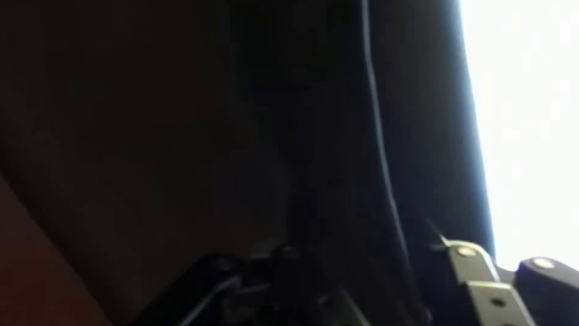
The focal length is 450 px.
How far from the surface at (x=230, y=275) is the surface at (x=309, y=273), in cm? Roughly is fine.
Answer:
2
Give me the range from the camera to the surface at (x=230, y=275). Give it in cm. Roughly is fine.
Answer:
11
What's the range from the camera to the surface at (x=320, y=280), in cm? Roughly is fine.
Answer:
11
How far does the surface at (x=531, y=298) lie from the point of view of this shot, in cm? Roughly is fine.
Answer:
12
Checking: how far is the surface at (x=309, y=273) from my camera right now, in cm? Roughly is fine.
Answer:
11
distance the surface at (x=531, y=298) and the surface at (x=320, y=280)
Give it in cm. Roughly is fine.
Answer:
6
